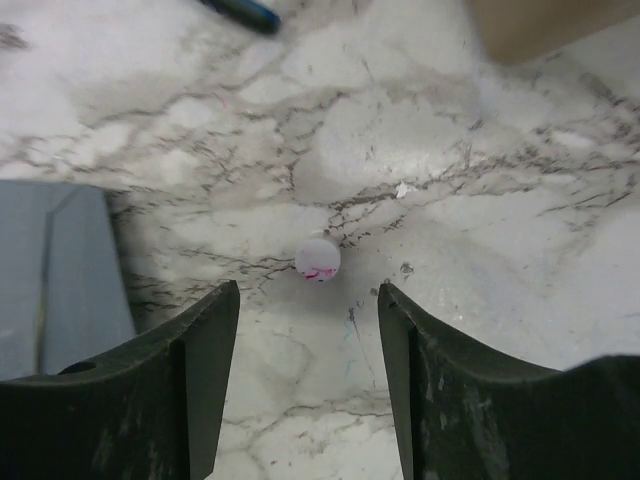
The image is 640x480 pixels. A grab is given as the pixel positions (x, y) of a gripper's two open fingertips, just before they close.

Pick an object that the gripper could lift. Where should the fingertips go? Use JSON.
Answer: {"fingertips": [[277, 242], [360, 269]]}

